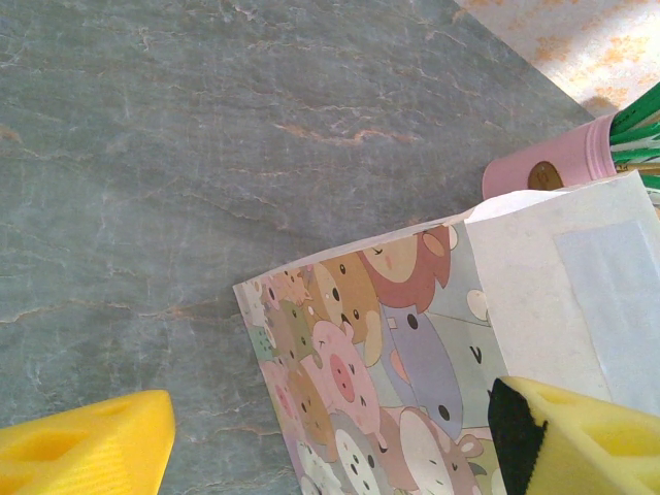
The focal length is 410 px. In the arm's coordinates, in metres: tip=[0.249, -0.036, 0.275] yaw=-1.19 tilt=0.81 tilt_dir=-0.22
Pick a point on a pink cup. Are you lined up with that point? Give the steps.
Pink cup: pixel (573, 159)
Spot straight below the gripper: (163, 348)
Error right in the image ≈ 0.372 m
Error up in the image ≈ 0.184 m
Image right, in the arm's axes = (cos(yaw), sin(yaw)) = (cos(-1.19), sin(-1.19)) = (0.372, -0.928)
Image up, in the arm's axes = (-sin(yaw), cos(yaw)) = (0.928, 0.372)
Move = error right × image right + error up × image up = 0.372 × (0.372, -0.928) + 0.184 × (0.928, 0.372) = (0.309, -0.277) m
Target = tip + move = (0.249, -0.036) + (0.309, -0.277) = (0.558, -0.313) m
Length of the move = √(0.309² + (-0.277)²) = 0.415 m
Lined up (within 0.02 m)? 0.415 ≥ 0.02, so no
